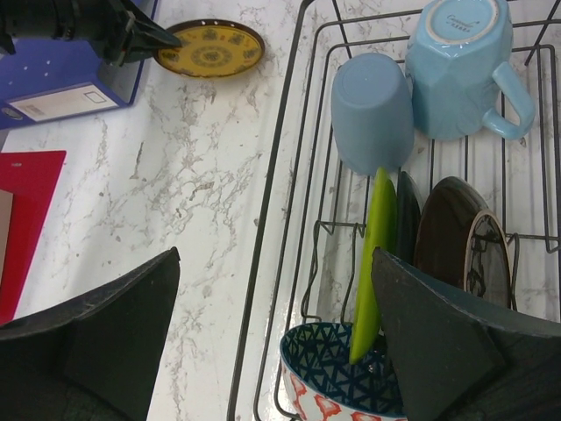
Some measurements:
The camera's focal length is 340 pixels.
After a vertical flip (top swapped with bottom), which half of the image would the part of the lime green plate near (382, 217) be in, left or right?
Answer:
Right.
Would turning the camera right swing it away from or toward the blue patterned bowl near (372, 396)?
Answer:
Toward.
